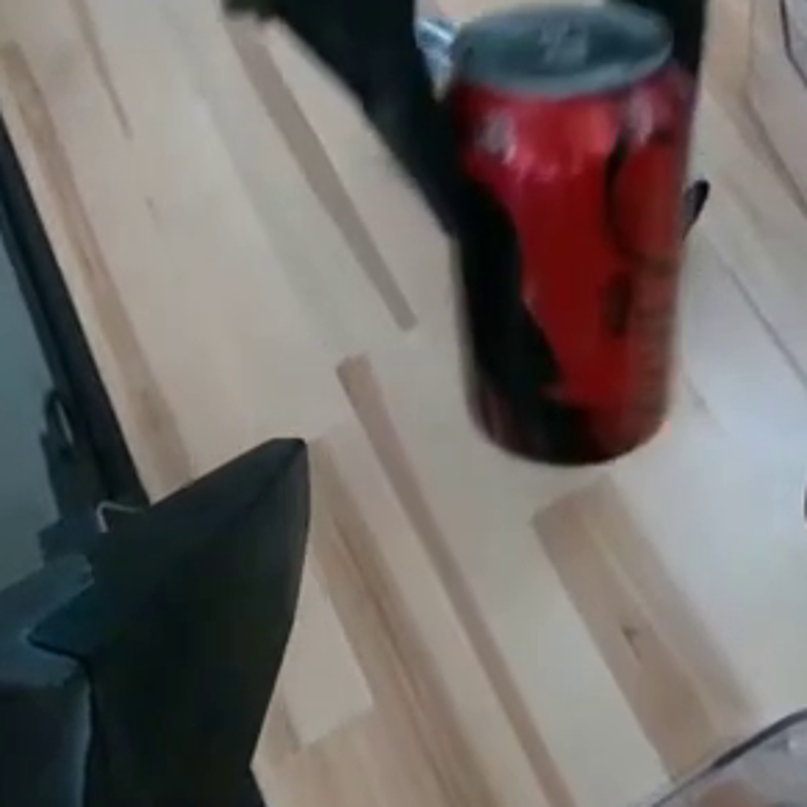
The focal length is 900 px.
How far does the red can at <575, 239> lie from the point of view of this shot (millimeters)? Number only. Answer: 222
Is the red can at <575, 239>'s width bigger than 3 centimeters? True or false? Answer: true
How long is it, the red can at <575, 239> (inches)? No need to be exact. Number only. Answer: 5
